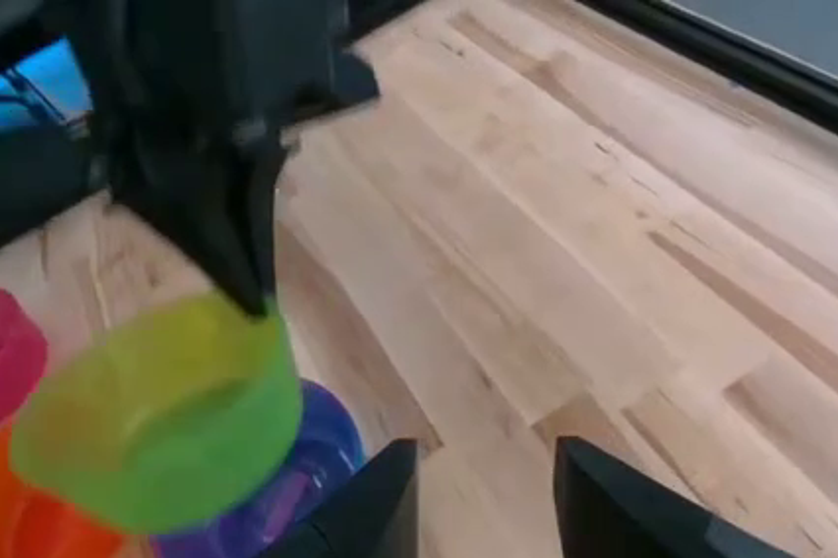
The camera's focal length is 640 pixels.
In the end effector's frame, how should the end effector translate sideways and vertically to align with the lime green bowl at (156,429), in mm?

It's 135 millimetres left and 76 millimetres down in the gripper's frame.

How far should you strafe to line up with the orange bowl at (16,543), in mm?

Maybe 279 millimetres left.

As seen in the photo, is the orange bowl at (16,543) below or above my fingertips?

The orange bowl at (16,543) appears below the fingertips in the photo.

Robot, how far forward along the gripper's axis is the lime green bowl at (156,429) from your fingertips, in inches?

6.3 inches.

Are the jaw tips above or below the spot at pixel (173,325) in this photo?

The jaw tips appear below the spot at pixel (173,325) in the photo.

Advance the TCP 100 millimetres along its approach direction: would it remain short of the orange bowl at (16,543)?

Yes.

